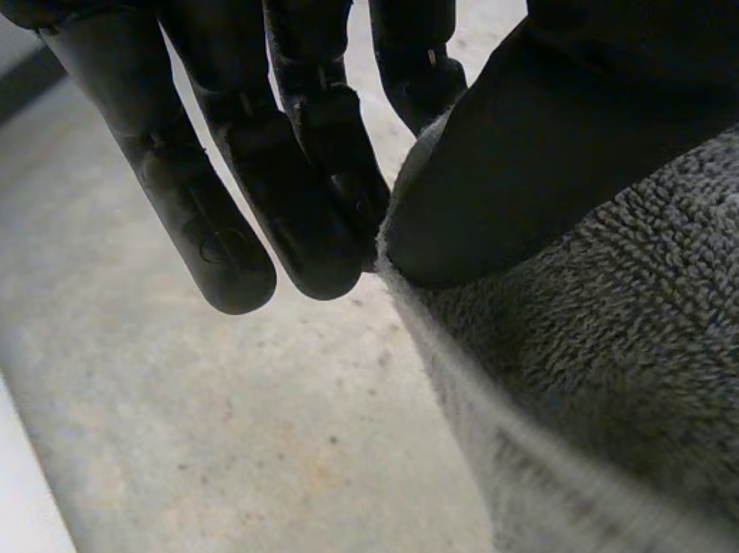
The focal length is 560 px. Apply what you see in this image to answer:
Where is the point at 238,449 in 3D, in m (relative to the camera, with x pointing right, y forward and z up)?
(-0.194, 0.828, -0.259)

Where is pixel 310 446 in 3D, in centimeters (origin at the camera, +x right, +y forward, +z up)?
(-8.3, 78.3, -24.1)

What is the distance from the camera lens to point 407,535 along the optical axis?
0.67m

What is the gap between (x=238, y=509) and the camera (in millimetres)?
784

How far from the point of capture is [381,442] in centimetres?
74.1

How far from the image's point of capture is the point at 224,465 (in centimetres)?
82.6

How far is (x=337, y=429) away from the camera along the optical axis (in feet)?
2.55

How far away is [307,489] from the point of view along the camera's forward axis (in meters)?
0.75

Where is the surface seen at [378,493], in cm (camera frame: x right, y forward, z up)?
(1.2, 71.1, -28.2)

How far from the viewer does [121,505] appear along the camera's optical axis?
867 mm

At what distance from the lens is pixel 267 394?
0.85m

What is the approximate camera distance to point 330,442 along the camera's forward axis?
77.1cm
